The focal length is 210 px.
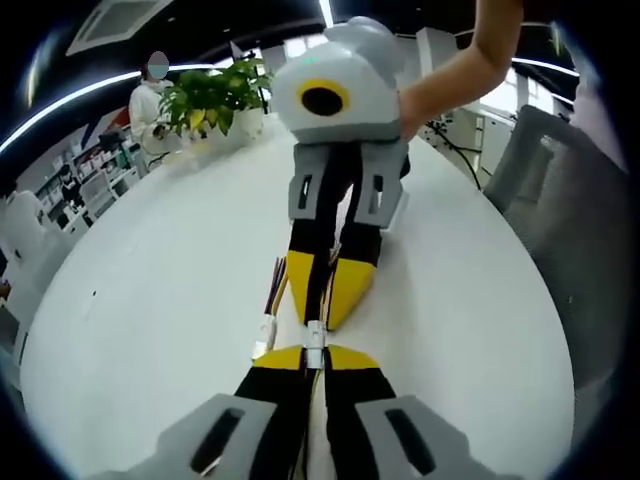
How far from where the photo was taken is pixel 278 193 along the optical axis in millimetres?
289

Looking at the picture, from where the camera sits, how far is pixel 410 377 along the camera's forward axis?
0.328 feet

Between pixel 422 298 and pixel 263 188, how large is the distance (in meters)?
0.267

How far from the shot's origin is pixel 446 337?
113 mm

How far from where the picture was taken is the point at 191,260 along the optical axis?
0.681 ft

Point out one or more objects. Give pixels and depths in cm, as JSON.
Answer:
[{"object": "white counter", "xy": [149, 300], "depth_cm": 16.9}]

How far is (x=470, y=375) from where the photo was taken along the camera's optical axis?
89 millimetres

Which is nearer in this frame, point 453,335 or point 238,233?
point 453,335

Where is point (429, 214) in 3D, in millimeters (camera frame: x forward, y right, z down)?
(211, 125, -37)

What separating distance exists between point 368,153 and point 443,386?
0.159m

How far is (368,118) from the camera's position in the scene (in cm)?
10.5

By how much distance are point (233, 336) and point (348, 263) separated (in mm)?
99

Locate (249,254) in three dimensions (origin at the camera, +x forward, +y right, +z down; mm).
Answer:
(201, -68, 7)

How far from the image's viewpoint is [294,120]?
0.388 ft

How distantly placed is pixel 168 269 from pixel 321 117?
0.225 m

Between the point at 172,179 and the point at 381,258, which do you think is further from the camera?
the point at 172,179

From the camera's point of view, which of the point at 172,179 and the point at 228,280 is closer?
the point at 228,280

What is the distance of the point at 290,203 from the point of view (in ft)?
0.487
